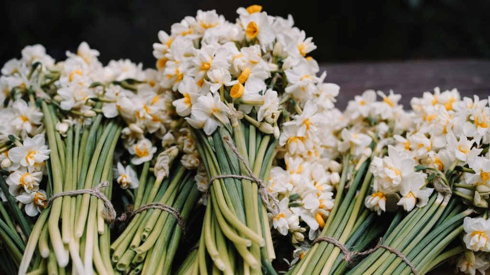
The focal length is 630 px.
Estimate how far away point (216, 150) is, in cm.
78.0
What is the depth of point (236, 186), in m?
0.75
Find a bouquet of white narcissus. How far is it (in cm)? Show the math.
Position in the image: (351, 183)
Edges: (317, 272), (378, 92)
Apparent span = √((378 − 317)² + (272 − 92)²) = 190 px
True span ≈ 26.1 cm
Depth = focal length × true span / apparent span = 630 × 26.1 / 190 = 86.5 cm
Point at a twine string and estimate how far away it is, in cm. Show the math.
Position in the image: (250, 178)
Edges: (223, 137), (278, 213)
Apparent span = √((278 − 223)² + (213 − 137)²) = 94 px
True span ≈ 11.4 cm
Depth = focal length × true span / apparent span = 630 × 11.4 / 94 = 76.4 cm
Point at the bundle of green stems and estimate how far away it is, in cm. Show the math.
Position in the image: (156, 223)
Edges: (131, 273), (182, 165)
Apparent span = √((182 − 131)² + (273 − 165)²) = 119 px
True span ≈ 14.6 cm
Depth = focal length × true span / apparent span = 630 × 14.6 / 119 = 77.3 cm
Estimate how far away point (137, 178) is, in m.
0.85
